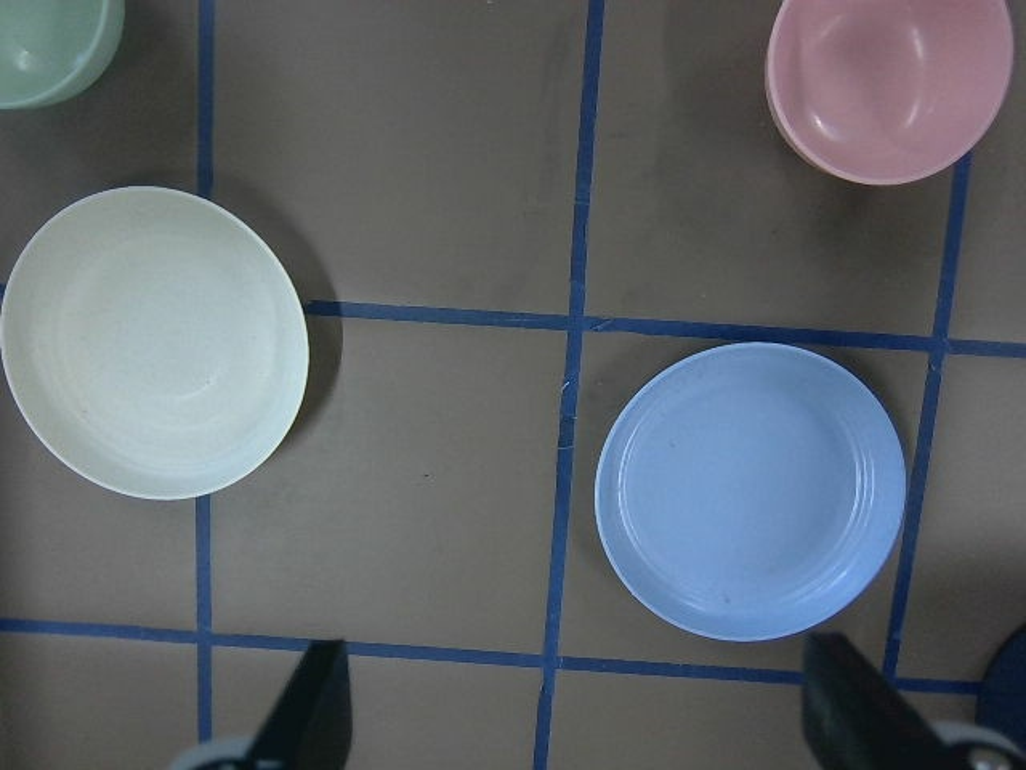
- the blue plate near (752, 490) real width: 201 millimetres
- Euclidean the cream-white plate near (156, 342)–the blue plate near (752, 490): 407 millimetres
